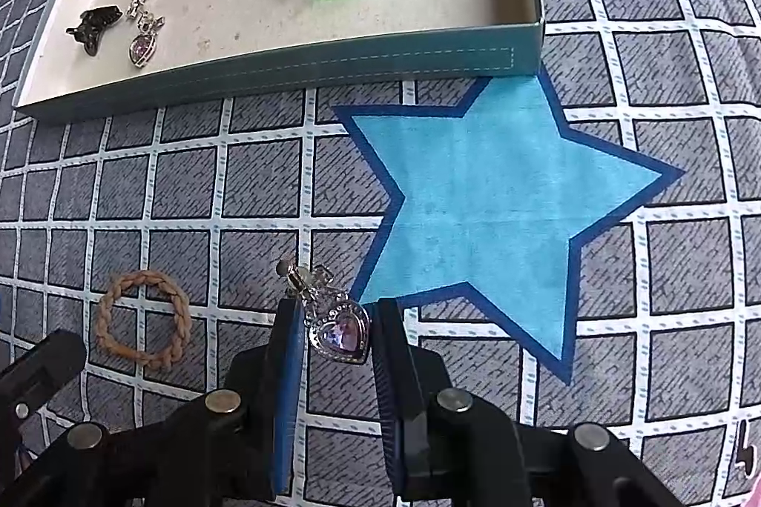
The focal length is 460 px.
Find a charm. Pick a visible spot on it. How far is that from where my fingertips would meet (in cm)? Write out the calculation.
Where the fingertips would meet: at (337, 325), depth ≈ 12.9 cm
Charm: at (336, 321), depth ≈ 12.6 cm
Ahead = object depth - fingertip depth = 12.6 - 12.9 = -0.3 cm
Right of the fingertips ≈ 0.0 cm
Down from the fingertips ≈ -0.2 cm
Distance = sqrt(ahead^2 + right^2 + down^2) = sqrt((-0.3)^2 + 0.0^2 + (-0.2)^2) = 0.4 cm
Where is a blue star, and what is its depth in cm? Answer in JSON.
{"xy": [496, 190], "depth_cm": 16.0}
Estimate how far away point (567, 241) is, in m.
0.15
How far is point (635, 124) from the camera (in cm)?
14.5
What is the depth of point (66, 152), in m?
0.25
